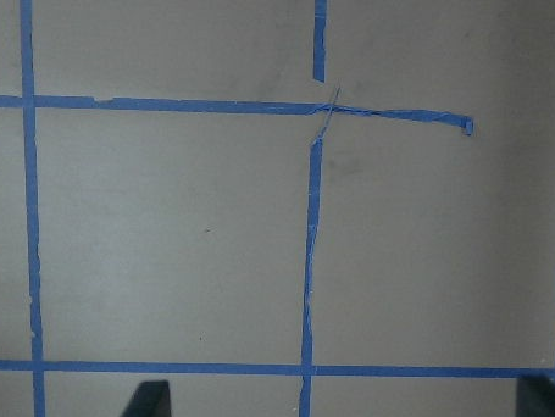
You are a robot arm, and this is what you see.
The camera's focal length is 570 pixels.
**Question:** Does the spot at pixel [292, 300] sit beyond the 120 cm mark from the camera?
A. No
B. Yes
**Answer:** A. No

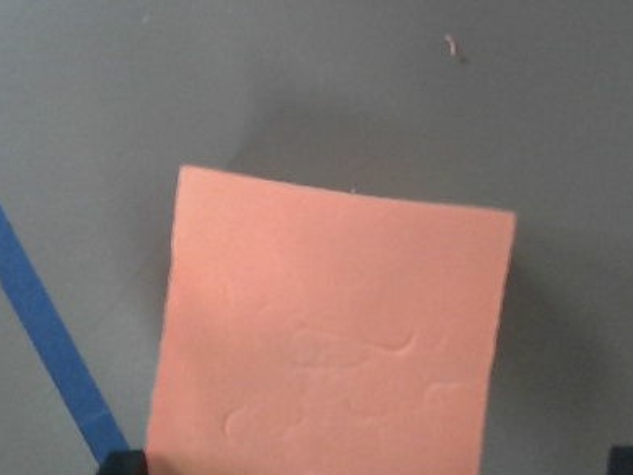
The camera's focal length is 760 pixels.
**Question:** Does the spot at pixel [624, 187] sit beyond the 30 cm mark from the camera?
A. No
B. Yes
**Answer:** A. No

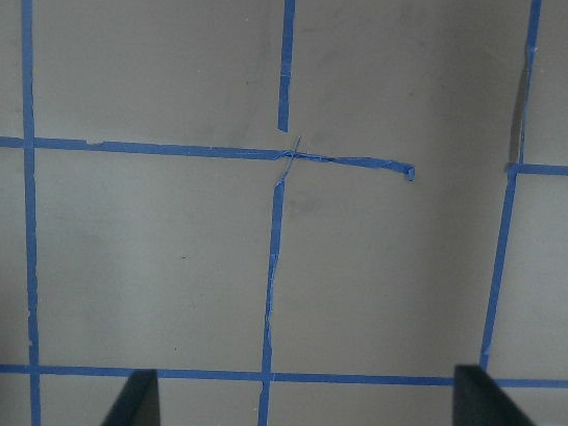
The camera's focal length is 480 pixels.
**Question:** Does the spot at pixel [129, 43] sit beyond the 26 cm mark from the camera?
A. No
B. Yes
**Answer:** B. Yes

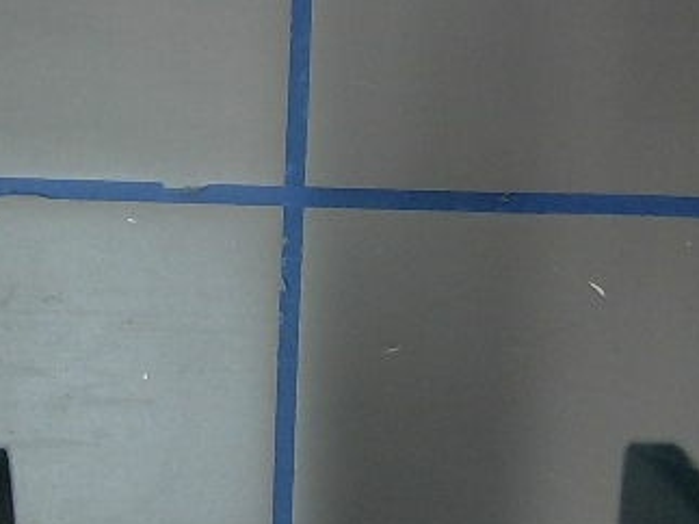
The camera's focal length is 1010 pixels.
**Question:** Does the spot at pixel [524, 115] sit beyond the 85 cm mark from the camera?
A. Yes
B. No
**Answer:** B. No

